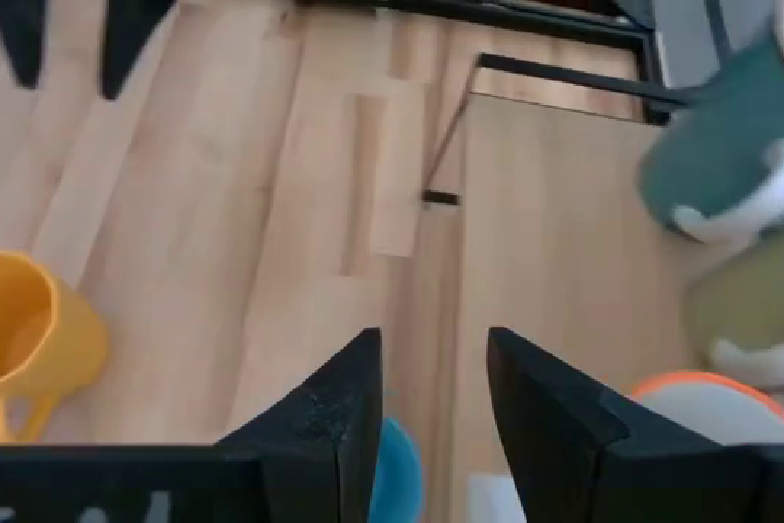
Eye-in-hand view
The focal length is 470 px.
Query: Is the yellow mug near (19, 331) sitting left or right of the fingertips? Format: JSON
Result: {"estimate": "left"}
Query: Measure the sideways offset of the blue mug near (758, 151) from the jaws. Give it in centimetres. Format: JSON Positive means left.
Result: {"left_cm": -16.0}
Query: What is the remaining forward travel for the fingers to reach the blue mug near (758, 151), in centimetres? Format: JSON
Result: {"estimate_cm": 12.9}
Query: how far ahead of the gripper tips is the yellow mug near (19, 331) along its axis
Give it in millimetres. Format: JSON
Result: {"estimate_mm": 216}
